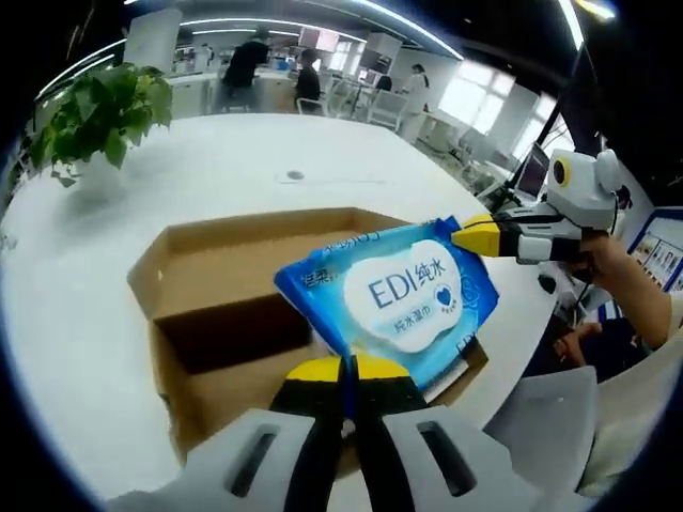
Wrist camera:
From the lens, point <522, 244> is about 14.5 cm away.
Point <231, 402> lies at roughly 17.3 cm from the camera.
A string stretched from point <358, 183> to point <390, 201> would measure 9.3 cm.
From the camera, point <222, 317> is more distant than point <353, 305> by 4.2 cm.
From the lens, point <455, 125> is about 386.7 cm away.
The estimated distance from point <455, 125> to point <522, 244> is 522.7 cm.
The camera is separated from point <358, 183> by 54.1 cm.
